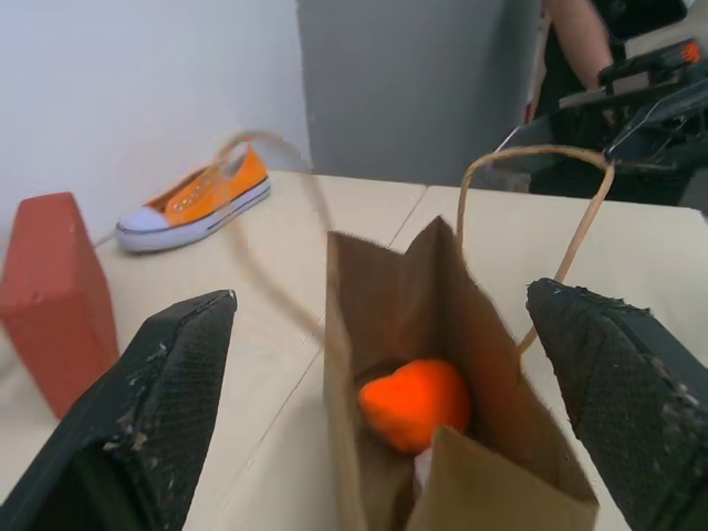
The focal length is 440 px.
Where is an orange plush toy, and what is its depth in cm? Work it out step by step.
Location: (424, 397)
Edges: (373, 428), (464, 383)
Size in pixels = √((464 − 373)² + (428 − 383)²) = 102 px
True size ≈ 6.4 cm
Distance from the camera = focal length × true size / size in pixels = 440 × 6.4 / 102 = 27.6 cm
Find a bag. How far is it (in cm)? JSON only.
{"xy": [399, 309], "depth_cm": 29.4}
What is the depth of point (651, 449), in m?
0.064
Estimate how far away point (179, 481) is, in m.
0.068
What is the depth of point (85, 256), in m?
0.407
